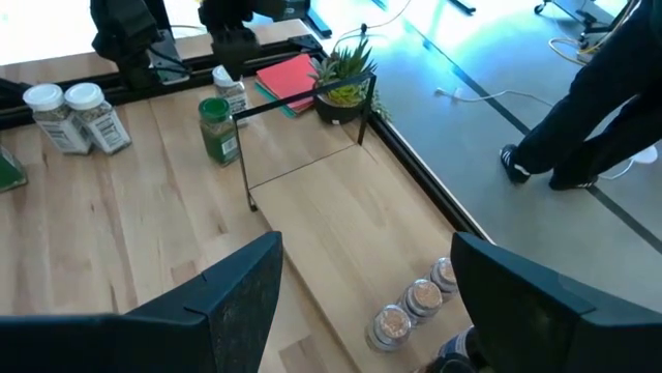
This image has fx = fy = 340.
forward distance from fingertips along the approach axis to the green-topped jar seen at [217, 125] = 38.9 centimetres.
gripper lateral delta to the green-topped jar seen at [217, 125] = Left 18.6 centimetres.
